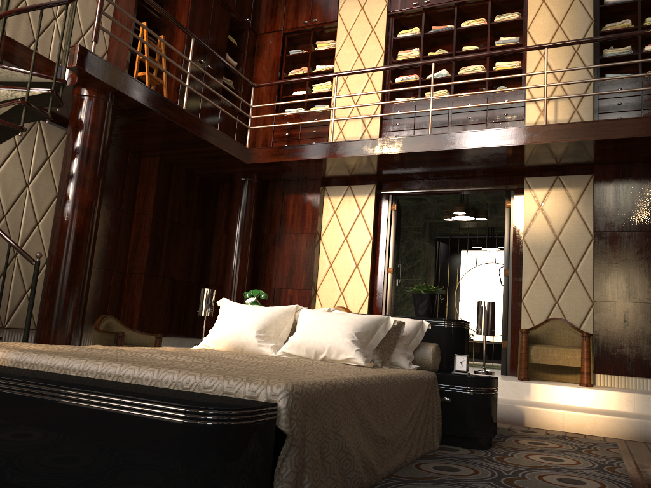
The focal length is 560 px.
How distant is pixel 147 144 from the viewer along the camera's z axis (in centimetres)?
545

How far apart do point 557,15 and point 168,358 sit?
5.21 meters

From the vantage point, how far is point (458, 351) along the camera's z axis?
3.20 metres

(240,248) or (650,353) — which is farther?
(240,248)

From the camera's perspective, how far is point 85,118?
4158 millimetres

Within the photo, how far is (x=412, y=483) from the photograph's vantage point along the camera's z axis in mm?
2049

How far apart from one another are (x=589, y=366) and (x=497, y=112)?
2618 millimetres

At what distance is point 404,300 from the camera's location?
7.29 meters

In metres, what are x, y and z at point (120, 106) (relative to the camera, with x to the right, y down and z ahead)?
(-1.65, -1.11, 4.53)

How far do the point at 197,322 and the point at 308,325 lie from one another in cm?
387

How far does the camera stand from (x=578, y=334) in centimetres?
475

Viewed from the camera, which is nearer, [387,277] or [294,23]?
[387,277]

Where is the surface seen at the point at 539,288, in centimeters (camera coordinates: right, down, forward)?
(195, 41, 513)

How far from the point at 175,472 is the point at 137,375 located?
1.55 ft

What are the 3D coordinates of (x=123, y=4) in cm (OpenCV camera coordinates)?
(-198, -235, 552)

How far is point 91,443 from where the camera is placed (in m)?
1.38

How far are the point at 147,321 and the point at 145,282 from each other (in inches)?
15.7

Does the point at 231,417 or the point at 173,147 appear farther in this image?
the point at 173,147

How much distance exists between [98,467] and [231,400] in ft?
1.14

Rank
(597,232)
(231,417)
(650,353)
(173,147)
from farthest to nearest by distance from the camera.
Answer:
1. (173,147)
2. (597,232)
3. (650,353)
4. (231,417)

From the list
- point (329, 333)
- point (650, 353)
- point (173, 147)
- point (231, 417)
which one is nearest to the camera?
point (231, 417)

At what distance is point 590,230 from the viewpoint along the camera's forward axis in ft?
16.6

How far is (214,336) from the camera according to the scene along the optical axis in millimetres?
2965
